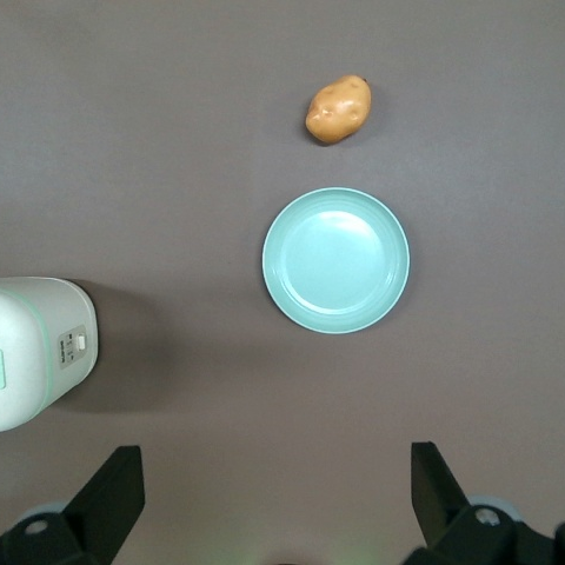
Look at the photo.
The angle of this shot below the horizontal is 82 degrees.
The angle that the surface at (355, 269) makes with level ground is 1 degree.
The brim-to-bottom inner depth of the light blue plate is 15 mm.
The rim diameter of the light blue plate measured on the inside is 184 mm.
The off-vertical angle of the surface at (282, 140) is 90 degrees.
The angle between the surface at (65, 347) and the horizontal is 88 degrees.
